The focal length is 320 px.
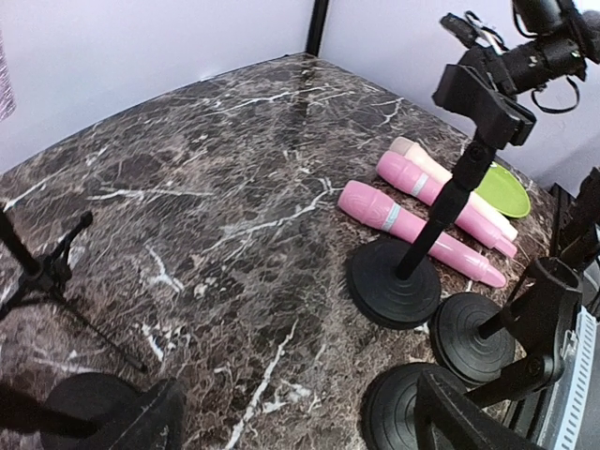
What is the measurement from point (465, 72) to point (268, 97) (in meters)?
0.44

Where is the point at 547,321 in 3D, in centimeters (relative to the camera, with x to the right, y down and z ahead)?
(13.8, 5.1, 13.1)

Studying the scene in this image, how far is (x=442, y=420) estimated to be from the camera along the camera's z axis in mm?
71

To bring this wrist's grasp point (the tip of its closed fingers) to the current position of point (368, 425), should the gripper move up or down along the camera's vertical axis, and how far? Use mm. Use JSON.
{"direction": "down", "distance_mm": 112}

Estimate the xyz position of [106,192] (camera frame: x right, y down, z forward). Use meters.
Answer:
(-0.239, -0.043, 0.365)

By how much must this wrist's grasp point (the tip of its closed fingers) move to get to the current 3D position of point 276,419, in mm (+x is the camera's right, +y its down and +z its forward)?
(-16, 106, 142)

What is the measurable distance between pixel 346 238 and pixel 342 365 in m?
0.15

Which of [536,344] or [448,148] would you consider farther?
[448,148]

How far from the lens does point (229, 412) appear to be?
0.23m

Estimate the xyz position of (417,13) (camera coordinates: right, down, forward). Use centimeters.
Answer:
(28.9, -48.9, 58.9)

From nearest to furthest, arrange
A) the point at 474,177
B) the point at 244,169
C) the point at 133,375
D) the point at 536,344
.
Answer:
the point at 536,344 < the point at 474,177 < the point at 133,375 < the point at 244,169

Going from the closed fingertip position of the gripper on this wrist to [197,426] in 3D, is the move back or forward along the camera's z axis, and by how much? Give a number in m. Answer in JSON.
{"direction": "forward", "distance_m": 0.128}

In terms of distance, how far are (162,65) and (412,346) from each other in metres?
0.61

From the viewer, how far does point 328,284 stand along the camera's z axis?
0.33 meters

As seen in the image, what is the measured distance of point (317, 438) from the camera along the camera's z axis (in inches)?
8.94

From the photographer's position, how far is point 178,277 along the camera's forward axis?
0.31m

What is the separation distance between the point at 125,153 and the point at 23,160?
0.21 metres

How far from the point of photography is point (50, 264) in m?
0.23

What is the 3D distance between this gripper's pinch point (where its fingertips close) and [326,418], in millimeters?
185

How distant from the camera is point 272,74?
64.0 centimetres

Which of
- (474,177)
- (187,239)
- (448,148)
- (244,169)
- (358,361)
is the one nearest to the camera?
(474,177)

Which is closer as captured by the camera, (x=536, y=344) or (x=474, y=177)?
(x=536, y=344)

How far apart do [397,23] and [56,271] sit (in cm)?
80.8

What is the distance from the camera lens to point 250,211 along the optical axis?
0.38 m

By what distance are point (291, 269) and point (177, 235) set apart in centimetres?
13.0

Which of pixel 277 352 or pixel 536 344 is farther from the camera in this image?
pixel 277 352

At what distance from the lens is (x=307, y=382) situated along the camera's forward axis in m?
0.26
